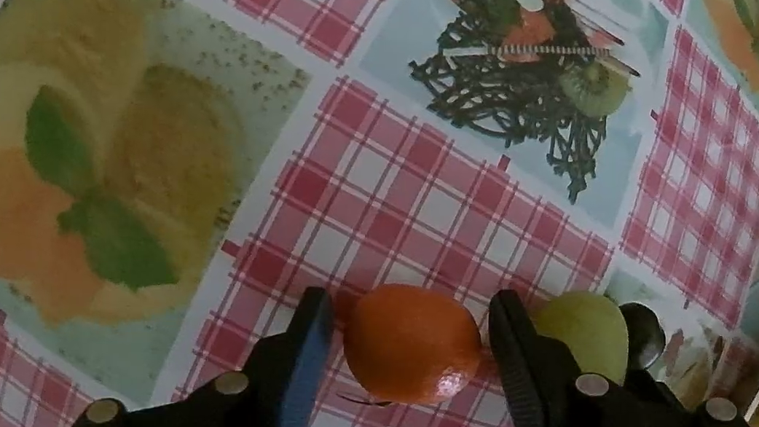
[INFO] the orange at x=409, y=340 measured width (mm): 36
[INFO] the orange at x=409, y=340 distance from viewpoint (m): 0.105
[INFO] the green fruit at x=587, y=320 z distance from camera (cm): 12.9
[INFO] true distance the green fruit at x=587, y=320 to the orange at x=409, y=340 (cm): 6.2
